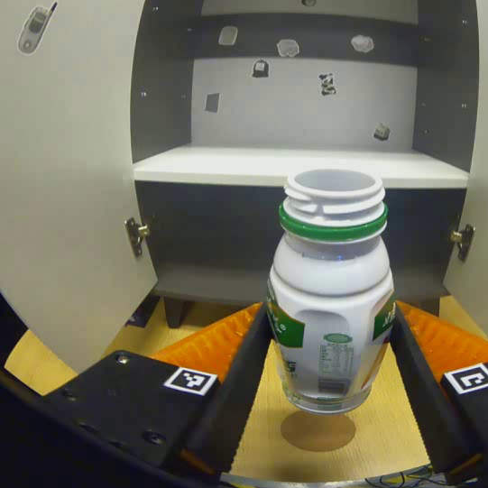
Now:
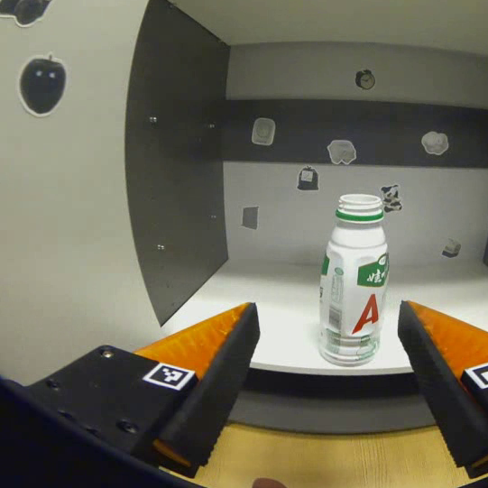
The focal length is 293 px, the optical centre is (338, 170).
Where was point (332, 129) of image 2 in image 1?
[281, 33]
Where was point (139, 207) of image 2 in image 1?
[140, 58]
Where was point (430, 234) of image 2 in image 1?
[362, 118]
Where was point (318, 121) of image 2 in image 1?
[271, 28]
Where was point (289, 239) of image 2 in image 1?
[243, 121]
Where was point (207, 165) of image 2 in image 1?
[182, 63]
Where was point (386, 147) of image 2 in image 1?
[323, 45]
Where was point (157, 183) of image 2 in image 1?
[153, 51]
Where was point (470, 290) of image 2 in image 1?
[394, 157]
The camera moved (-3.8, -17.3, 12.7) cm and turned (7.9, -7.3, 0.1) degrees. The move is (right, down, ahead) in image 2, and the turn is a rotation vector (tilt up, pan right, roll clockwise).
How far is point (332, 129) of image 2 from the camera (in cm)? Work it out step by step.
In image 1: (281, 33)
Lens distortion: too large to triangulate
Depth by eye ≈ 47.3 cm
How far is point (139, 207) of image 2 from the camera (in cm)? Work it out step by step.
In image 1: (140, 58)
Lens distortion: too large to triangulate
Depth by eye ≈ 24.0 cm
